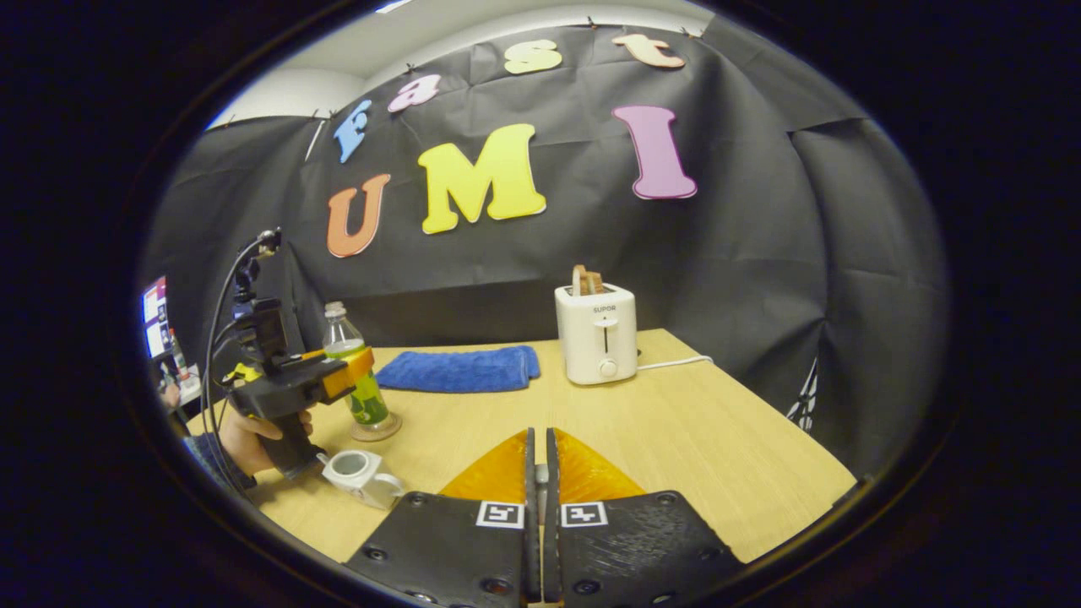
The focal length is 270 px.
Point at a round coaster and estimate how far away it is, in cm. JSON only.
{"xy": [361, 433], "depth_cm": 29.9}
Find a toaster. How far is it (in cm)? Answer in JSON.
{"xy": [594, 315], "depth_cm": 40.1}
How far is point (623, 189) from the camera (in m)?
0.53
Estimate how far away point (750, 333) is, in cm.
48.5
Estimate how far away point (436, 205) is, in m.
0.66
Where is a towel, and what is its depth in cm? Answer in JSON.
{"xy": [497, 370], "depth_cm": 50.1}
